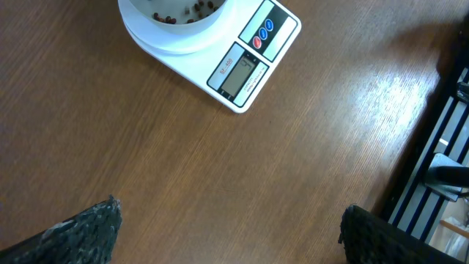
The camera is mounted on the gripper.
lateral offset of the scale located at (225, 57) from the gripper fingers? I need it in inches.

0.5 to the left

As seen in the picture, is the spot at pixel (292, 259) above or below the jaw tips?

below

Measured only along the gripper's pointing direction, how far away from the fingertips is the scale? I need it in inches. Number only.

9.6

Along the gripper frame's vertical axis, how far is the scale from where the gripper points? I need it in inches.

0.9 up

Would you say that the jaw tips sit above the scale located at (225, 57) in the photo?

no

